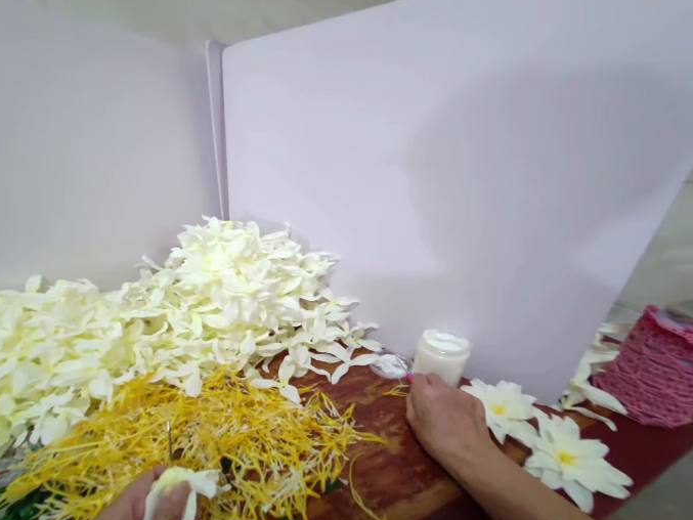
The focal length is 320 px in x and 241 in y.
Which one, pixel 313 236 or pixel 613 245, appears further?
pixel 313 236

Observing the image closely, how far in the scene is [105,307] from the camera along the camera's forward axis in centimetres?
40.3

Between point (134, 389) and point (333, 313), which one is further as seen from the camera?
point (333, 313)

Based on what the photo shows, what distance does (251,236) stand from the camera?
452mm

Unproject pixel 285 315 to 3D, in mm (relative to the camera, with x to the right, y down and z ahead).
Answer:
(-94, 111, 476)

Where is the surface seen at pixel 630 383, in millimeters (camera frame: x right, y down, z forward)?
(346, 201, 428)

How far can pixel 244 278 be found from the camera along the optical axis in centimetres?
42.4

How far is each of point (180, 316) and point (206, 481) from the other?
0.26m

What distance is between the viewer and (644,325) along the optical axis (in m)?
0.42

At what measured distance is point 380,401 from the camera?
1.406 feet

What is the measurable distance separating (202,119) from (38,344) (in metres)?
0.52

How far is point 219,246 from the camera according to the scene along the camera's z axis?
1.458 ft

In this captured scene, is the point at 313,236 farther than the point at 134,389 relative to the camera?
Yes

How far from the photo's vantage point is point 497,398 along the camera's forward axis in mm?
413

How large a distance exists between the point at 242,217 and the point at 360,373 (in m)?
0.42

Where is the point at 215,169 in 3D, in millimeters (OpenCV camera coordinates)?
(-250, -226, 583)

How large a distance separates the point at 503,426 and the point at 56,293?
59.3cm

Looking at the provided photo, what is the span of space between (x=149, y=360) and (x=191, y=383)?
0.08 metres

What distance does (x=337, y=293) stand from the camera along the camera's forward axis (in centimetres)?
54.9

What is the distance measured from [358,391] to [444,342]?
15.0cm

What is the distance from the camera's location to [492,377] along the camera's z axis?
459 millimetres
